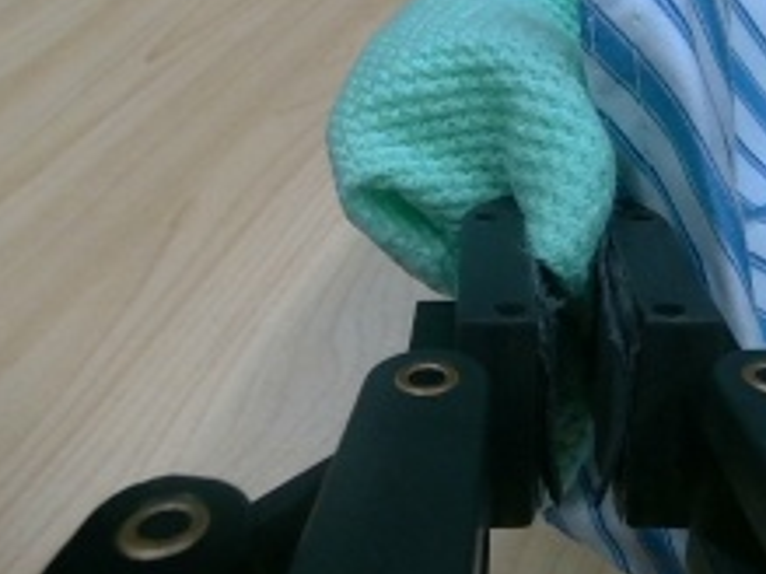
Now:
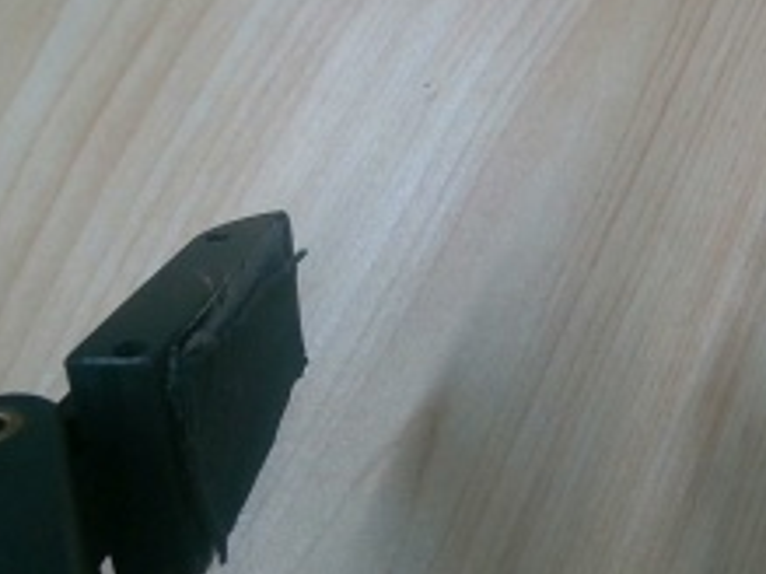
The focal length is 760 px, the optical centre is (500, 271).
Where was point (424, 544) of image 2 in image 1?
out of view
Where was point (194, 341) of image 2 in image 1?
on the gripper
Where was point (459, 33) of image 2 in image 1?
out of view
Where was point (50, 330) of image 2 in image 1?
out of view
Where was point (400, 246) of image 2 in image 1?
out of view
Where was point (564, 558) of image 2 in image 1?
out of view
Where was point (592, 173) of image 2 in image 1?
out of view
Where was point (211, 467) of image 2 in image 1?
on the gripper
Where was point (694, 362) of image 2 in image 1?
out of view
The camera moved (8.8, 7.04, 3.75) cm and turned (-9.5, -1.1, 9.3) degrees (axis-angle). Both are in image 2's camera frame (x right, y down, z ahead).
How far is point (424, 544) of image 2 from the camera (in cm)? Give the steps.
In image 1: out of view, so can't triangulate
Estimated depth ≈ 11.5 cm
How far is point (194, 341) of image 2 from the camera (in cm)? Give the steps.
In image 1: it moves with the camera, so can't triangulate
Estimated depth ≈ 7.4 cm
